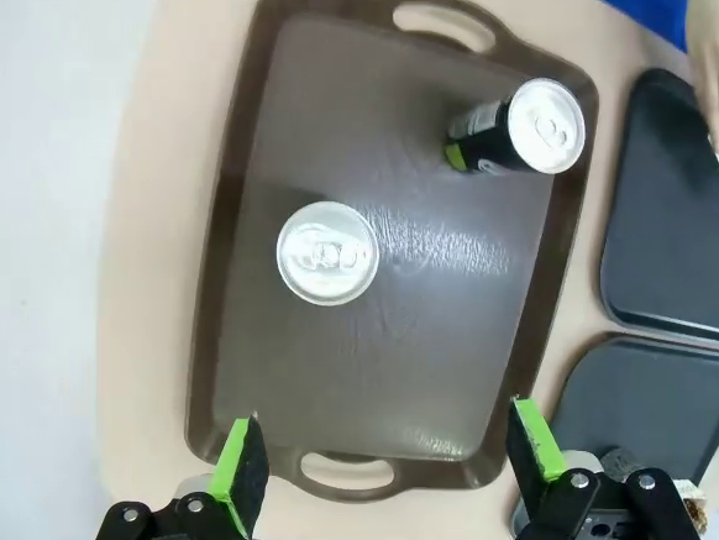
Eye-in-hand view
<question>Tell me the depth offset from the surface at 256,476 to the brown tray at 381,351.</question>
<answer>The brown tray at 381,351 sits 0.249 m further back.</answer>
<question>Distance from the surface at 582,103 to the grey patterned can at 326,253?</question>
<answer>It's about 0.270 m.</answer>
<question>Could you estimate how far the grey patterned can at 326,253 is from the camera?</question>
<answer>Maybe 0.227 m.</answer>
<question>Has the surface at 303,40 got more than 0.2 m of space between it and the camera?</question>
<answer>Yes</answer>
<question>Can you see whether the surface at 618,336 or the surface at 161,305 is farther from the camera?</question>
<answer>The surface at 618,336 is the more distant one.</answer>
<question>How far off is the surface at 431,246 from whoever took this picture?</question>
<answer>0.355 m from the camera.</answer>
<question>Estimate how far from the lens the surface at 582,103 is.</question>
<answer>I'd estimate 0.334 m.</answer>
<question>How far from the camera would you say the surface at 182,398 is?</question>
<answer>0.357 m, roughly.</answer>
